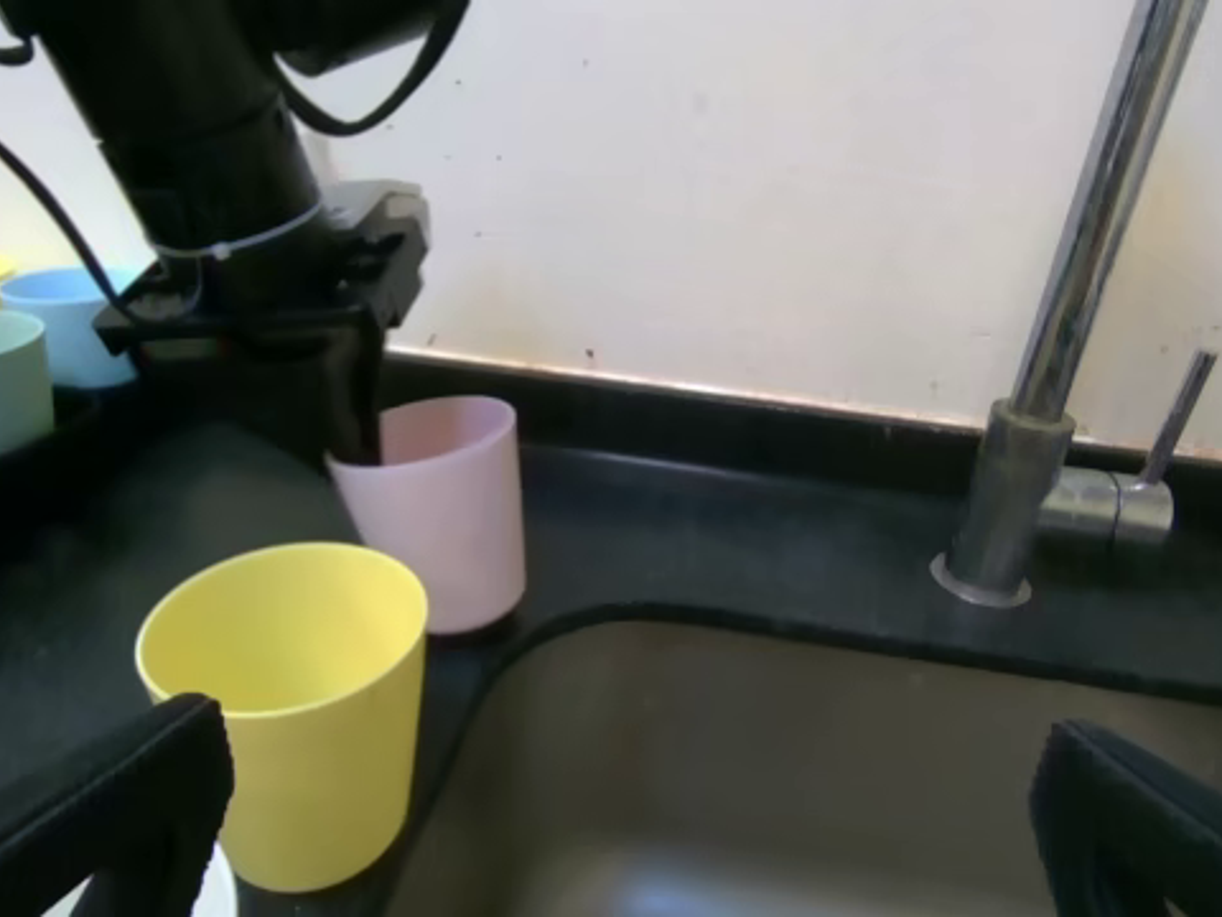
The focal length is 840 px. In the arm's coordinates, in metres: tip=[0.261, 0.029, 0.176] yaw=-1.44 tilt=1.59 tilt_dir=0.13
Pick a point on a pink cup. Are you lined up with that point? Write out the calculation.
Pink cup: pixel (431, 500)
Spot straight below the gripper: below the picture
Gap right in the picture: about -0.074 m
Gap up in the picture: about 0.184 m
Picture right, in the arm's axes = (cos(yaw), sin(yaw)) = (cos(-1.44), sin(-1.44)) = (0.130, -0.991)
Picture up, in the arm's axes = (-sin(yaw), cos(yaw)) = (0.991, 0.130)
Move = gap right * picture right + gap up * picture up = -0.074 * (0.130, -0.991) + 0.184 * (0.991, 0.130) = (0.173, 0.097) m
New position = tip + move = (0.261, 0.029) + (0.173, 0.097) = (0.434, 0.126) m
Distance to move = sqrt(0.173^2 + 0.097^2) = 0.198 m
Lined up (within 0.02 m)? 0.198 >= 0.02, so no
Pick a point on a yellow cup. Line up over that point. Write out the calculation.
Yellow cup: pixel (283, 635)
Spot straight below the gripper: below the picture
Gap right in the picture: about -0.112 m
Gap up in the picture: about 0.139 m
Picture right, in the arm's axes = (cos(yaw), sin(yaw)) = (cos(-1.44), sin(-1.44)) = (0.130, -0.991)
Picture up, in the arm's axes = (-sin(yaw), cos(yaw)) = (0.991, 0.130)
Move = gap right * picture right + gap up * picture up = -0.112 * (0.130, -0.991) + 0.139 * (0.991, 0.130) = (0.123, 0.129) m
New position = tip + move = (0.261, 0.029) + (0.123, 0.129) = (0.384, 0.158) m
Distance to move = sqrt(0.123^2 + 0.129^2) = 0.178 m
Lined up before moving (within 0.02 m)? 0.178 >= 0.02, so no
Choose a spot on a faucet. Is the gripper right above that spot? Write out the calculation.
Faucet: pixel (1032, 495)
Spot straight below the gripper: below the picture
Gap right in the picture: about 0.181 m
Gap up in the picture: about 0.261 m
Picture right, in the arm's axes = (cos(yaw), sin(yaw)) = (cos(-1.44), sin(-1.44)) = (0.130, -0.991)
Picture up, in the arm's axes = (-sin(yaw), cos(yaw)) = (0.991, 0.130)
Move = gap right * picture right + gap up * picture up = 0.181 * (0.130, -0.991) + 0.261 * (0.991, 0.130) = (0.282, -0.145) m
New position = tip + move = (0.261, 0.029) + (0.282, -0.145) = (0.543, -0.116) m
Distance to move = sqrt(0.282^2 + (-0.145)^2) = 0.317 m
Lined up (within 0.02 m)? 0.317 >= 0.02, so no
